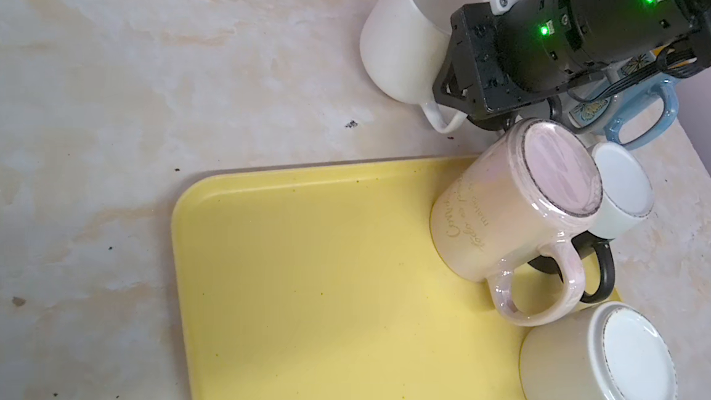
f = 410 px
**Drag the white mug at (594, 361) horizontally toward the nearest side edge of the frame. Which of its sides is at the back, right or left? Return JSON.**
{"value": "left"}

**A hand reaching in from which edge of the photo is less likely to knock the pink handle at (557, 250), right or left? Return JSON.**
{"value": "left"}

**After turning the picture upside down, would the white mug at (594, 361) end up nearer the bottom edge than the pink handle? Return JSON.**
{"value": "no"}

